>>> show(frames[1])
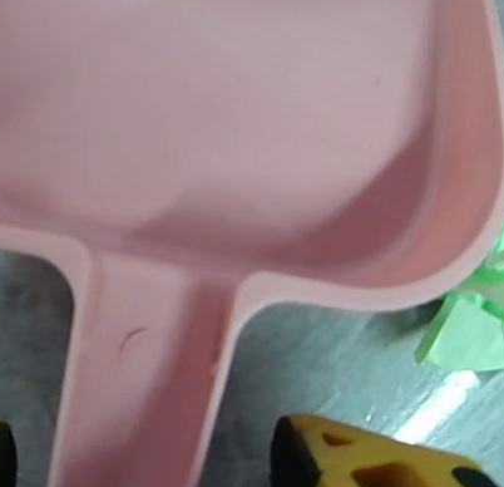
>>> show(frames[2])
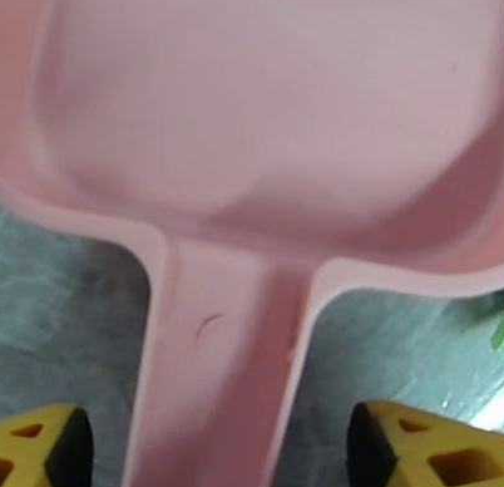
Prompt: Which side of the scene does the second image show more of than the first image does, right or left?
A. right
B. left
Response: B. left

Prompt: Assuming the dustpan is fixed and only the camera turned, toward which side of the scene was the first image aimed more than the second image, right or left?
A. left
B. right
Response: B. right

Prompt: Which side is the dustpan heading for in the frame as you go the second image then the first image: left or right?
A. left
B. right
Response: A. left

